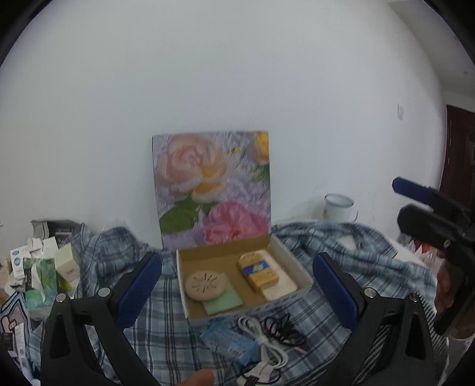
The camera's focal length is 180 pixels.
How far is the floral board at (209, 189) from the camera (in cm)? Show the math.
True span ~ 28.6 cm
Endpoints: (156, 192), (269, 186)
Span in pixels = sqrt((269 - 156)**2 + (192 - 186)**2) = 113 px
Depth = focal length * true span / span in pixels = 180 * 28.6 / 113 = 45.6 cm
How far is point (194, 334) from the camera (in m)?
0.227
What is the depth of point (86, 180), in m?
0.360
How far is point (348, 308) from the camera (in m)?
0.061
